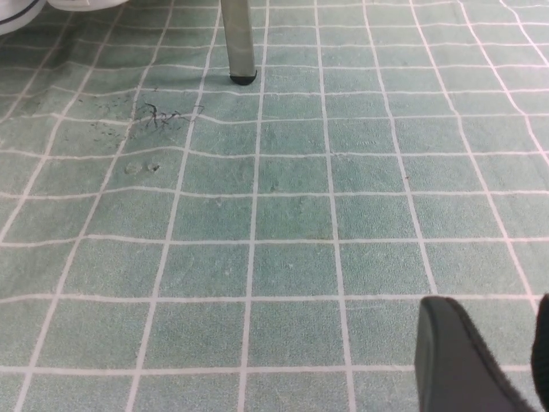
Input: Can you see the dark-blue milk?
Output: no
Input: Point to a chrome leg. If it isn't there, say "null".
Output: (237, 39)
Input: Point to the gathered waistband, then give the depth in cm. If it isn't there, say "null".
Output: null
